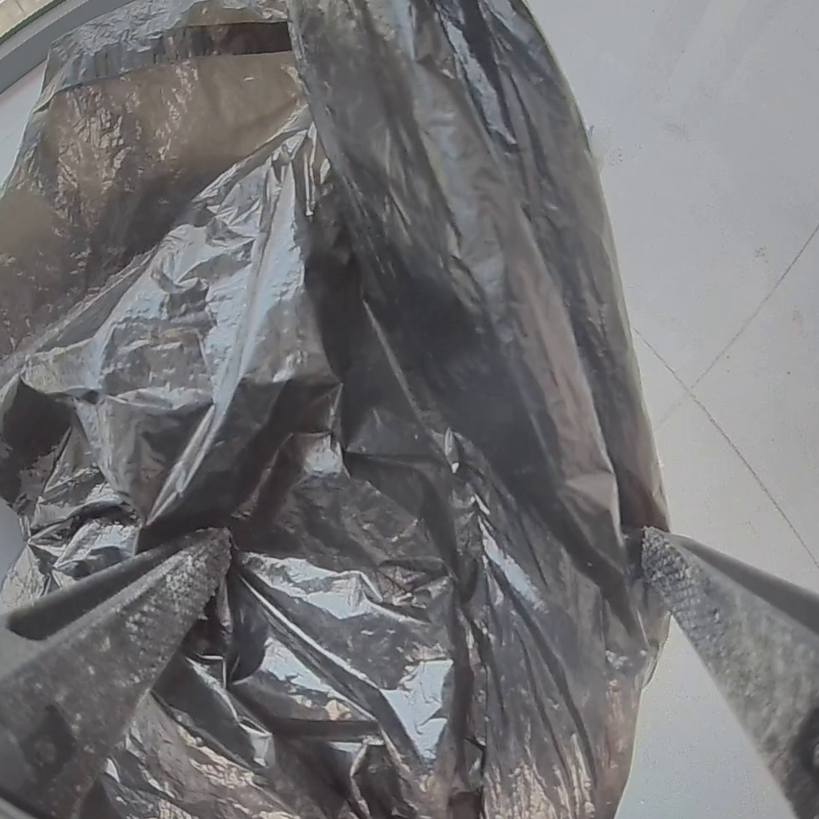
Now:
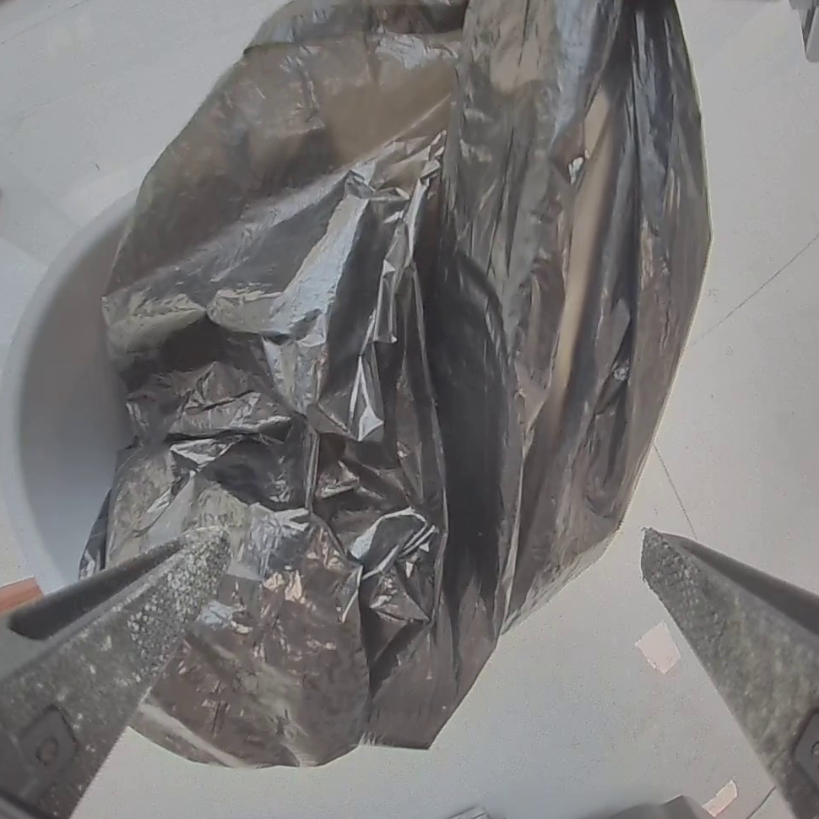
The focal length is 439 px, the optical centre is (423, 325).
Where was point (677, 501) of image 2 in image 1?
[769, 501]
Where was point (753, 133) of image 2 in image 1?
[759, 76]
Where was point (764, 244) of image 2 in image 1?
[803, 188]
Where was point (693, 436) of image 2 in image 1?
[776, 423]
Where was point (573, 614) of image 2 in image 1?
[668, 663]
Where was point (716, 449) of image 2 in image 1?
[805, 433]
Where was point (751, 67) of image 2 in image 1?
[737, 12]
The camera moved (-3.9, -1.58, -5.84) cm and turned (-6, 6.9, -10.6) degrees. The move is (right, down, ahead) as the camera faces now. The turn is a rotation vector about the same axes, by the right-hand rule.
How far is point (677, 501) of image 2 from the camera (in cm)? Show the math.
In image 1: (769, 501)
Lens distortion: too large to triangulate
Estimated depth ≈ 43.0 cm
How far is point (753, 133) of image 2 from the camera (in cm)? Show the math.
In image 1: (759, 76)
Lens distortion: too large to triangulate
Estimated depth ≈ 58.6 cm
